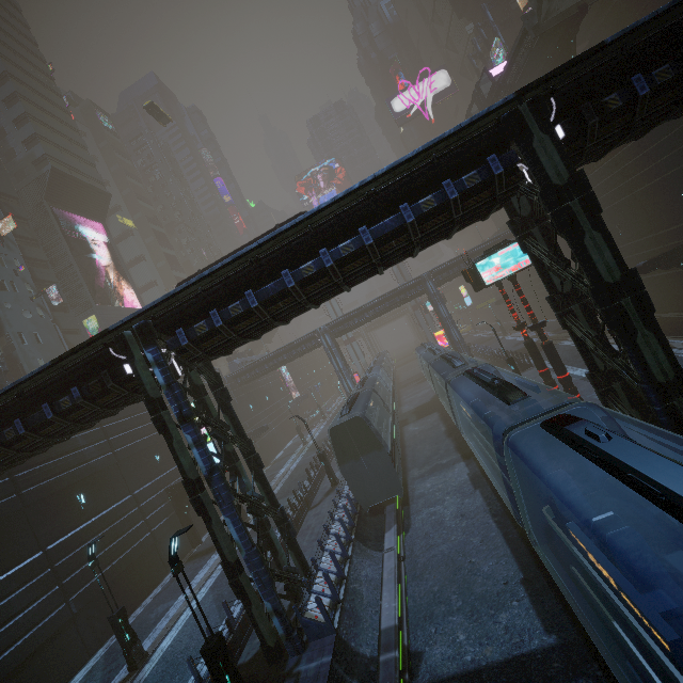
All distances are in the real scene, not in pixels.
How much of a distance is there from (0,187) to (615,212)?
65.0 m

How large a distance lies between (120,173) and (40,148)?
36904 millimetres

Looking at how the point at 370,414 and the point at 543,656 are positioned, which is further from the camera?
the point at 370,414

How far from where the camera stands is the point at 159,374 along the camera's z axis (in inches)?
447

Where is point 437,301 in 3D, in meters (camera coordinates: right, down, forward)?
(10.86, -4.55, 38.81)

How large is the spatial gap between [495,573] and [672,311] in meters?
25.4

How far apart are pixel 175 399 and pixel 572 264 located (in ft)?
124

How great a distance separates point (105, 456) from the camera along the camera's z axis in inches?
893

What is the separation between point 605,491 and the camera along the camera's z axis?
23.6 ft

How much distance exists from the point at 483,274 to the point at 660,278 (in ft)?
54.5

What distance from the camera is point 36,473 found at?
18625 millimetres

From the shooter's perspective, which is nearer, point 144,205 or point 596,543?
point 596,543

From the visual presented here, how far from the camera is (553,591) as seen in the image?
10.2 meters

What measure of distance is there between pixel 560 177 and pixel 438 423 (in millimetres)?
23825

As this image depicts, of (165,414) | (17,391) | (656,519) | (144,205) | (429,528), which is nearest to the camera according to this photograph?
(656,519)

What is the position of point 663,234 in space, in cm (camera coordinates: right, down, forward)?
(2129, -710, 2259)

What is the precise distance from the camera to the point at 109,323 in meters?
43.6

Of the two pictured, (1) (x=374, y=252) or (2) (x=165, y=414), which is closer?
(1) (x=374, y=252)

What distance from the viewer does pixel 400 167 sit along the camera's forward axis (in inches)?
378

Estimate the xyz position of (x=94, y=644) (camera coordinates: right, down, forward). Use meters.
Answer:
(-12.77, 15.64, 17.66)

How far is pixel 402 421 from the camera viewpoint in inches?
1419

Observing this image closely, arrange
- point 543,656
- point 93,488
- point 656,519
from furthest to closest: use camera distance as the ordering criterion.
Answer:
point 93,488 → point 543,656 → point 656,519

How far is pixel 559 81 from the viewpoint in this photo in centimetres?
930
